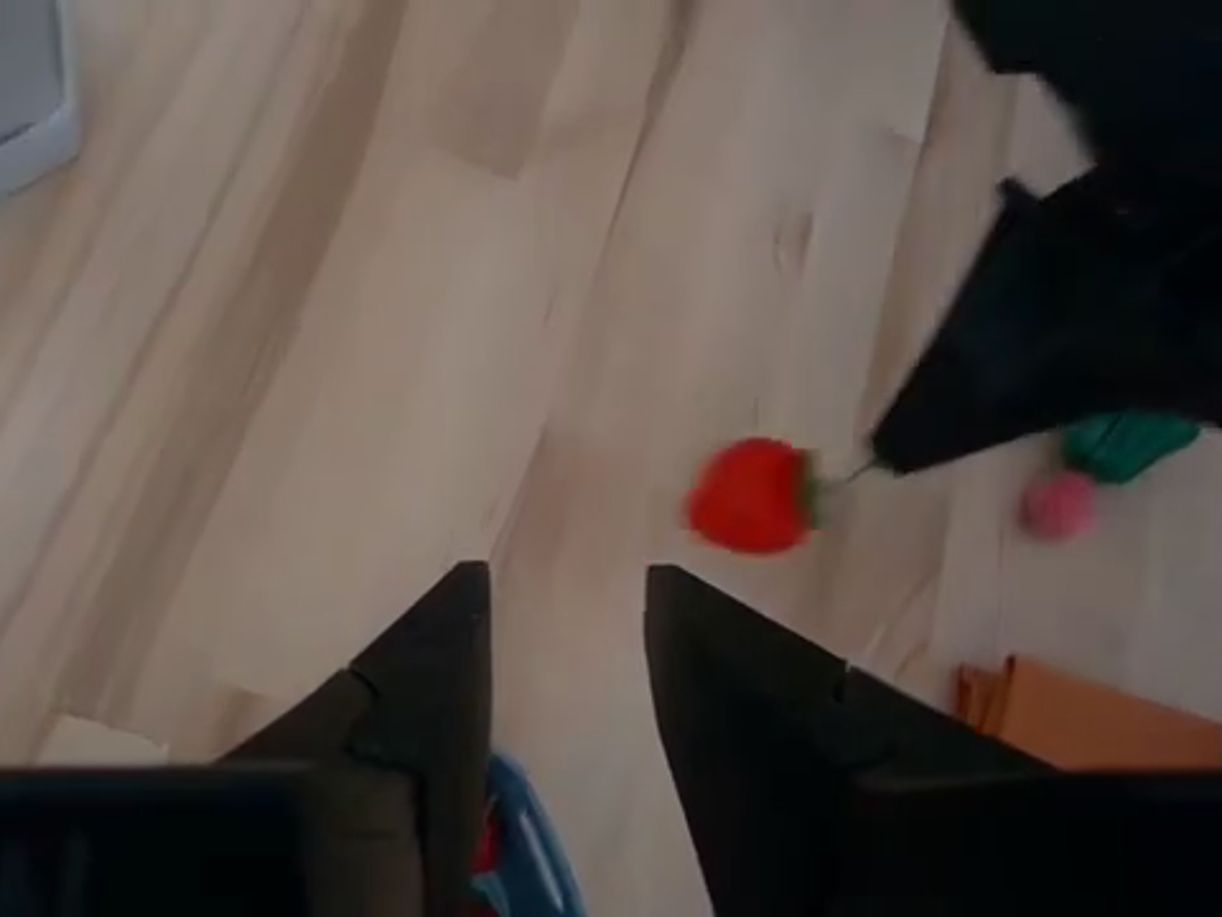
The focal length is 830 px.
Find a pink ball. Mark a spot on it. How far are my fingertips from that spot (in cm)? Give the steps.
Where the fingertips would meet: at (568, 610), depth ~ 11.0 cm
Pink ball: at (1060, 495), depth ~ 35.8 cm
Forward = object depth - fingertip depth = 35.8 - 11.0 = 24.8 cm
Right of the fingertips ~ 23.9 cm
Down from the fingertips ~ -0.6 cm
Straight-line distance = sqrt(forward**2 + right**2 + down**2) = sqrt(24.8**2 + 23.9**2 + (-0.6)**2) = 34.4 cm
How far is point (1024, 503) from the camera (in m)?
0.373
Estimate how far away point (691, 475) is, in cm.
35.0
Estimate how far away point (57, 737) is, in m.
0.288
